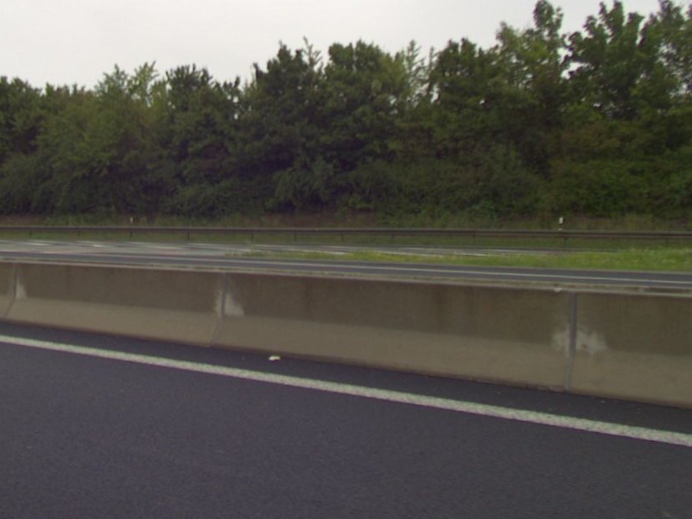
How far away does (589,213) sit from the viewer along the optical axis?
46.0 meters

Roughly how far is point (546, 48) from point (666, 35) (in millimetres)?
5830

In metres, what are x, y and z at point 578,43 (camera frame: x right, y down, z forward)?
(12.08, -11.30, 48.18)

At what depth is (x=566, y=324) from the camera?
734 cm

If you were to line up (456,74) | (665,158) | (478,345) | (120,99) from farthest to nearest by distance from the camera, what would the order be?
1. (120,99)
2. (456,74)
3. (665,158)
4. (478,345)

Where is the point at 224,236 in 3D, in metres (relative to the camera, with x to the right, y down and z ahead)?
(-6.86, -1.23, 47.30)

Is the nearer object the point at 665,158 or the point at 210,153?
the point at 665,158

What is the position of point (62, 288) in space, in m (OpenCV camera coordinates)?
(-3.56, 0.37, 10.25)

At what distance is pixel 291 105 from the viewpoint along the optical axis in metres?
50.6

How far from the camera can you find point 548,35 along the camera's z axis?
2014 inches

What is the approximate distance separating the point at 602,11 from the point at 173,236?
1018 inches

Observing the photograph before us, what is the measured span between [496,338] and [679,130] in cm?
4181

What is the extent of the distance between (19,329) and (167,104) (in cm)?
5104

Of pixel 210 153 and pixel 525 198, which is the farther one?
pixel 210 153

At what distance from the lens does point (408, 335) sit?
7970 millimetres

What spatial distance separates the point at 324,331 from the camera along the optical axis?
27.5ft

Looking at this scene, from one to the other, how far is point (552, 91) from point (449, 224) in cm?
870

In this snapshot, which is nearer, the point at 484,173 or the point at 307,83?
the point at 484,173

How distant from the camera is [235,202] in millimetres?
52047

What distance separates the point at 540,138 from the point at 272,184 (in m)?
15.1

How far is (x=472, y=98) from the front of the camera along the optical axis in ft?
160

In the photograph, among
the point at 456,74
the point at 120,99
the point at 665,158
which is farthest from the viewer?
the point at 120,99

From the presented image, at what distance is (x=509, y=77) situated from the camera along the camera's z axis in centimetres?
5034
